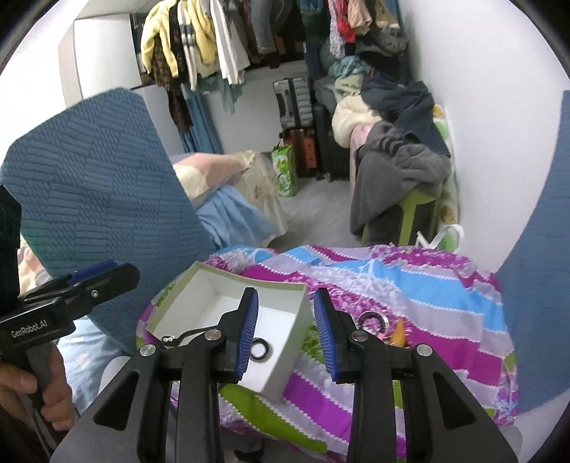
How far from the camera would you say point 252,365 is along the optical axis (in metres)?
0.341

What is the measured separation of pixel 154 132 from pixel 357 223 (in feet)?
2.952

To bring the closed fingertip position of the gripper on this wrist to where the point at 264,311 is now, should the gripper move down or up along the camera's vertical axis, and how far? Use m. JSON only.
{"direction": "down", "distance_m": 0.113}

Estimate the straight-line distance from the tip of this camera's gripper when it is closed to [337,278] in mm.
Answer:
343

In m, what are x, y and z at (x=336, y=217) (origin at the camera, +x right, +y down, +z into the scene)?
(0.330, -0.129, 1.326)

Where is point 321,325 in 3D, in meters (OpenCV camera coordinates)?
(0.018, 0.041, 0.095)

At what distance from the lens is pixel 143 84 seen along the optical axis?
1.492 meters

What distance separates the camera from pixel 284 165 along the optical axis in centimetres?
143.2

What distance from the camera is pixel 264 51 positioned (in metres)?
0.910

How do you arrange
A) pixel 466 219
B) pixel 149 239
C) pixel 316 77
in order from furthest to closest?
pixel 316 77 > pixel 466 219 > pixel 149 239

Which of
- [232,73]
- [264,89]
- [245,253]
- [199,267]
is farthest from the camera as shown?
[264,89]

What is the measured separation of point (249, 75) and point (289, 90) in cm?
77.4

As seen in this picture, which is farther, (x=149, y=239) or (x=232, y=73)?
(x=232, y=73)

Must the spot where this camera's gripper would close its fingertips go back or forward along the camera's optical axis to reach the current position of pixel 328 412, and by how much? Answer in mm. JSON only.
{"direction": "forward", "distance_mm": 118}

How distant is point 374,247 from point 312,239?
0.646 m

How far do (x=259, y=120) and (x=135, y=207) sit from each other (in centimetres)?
207.9

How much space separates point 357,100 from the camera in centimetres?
98.3

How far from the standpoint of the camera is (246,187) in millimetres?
787

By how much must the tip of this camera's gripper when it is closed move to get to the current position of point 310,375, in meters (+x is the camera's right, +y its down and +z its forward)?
(0.045, 0.191, 0.179)

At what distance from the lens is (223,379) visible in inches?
2.43

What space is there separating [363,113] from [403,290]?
947 millimetres

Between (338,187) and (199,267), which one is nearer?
(199,267)

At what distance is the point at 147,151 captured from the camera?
359mm

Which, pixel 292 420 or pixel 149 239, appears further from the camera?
pixel 149 239

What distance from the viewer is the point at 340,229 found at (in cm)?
122.5

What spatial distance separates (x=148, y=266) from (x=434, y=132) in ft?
3.661

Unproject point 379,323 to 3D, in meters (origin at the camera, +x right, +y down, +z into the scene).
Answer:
(0.181, 0.160, 0.359)
